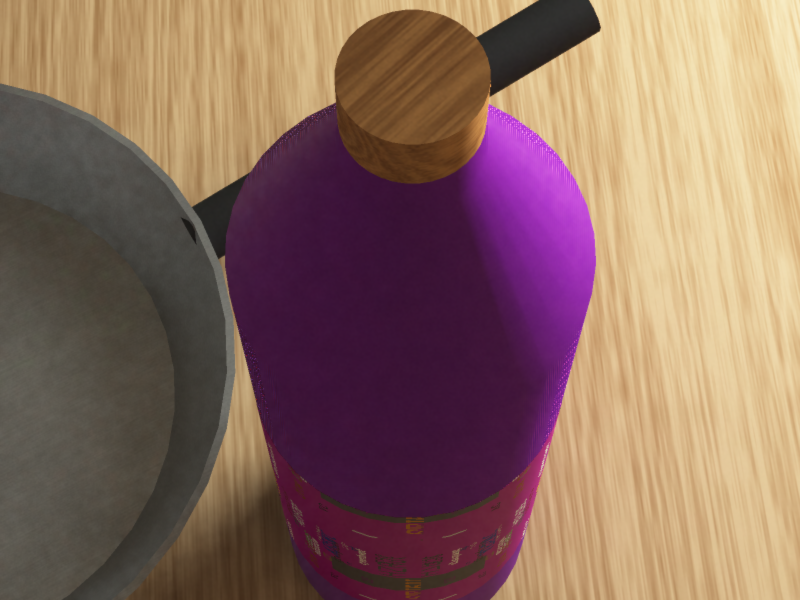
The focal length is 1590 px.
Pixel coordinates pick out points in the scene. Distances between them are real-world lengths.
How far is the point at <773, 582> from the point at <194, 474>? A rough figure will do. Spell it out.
twenty-one centimetres
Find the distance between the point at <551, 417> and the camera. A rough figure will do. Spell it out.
forty-two centimetres
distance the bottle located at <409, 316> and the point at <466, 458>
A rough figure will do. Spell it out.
six centimetres
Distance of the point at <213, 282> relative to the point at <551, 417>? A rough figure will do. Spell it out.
twenty centimetres
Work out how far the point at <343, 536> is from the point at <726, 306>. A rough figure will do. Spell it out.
twenty-two centimetres
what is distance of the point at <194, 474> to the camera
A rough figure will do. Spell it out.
fifty-six centimetres
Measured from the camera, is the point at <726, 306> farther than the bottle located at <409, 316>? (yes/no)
yes
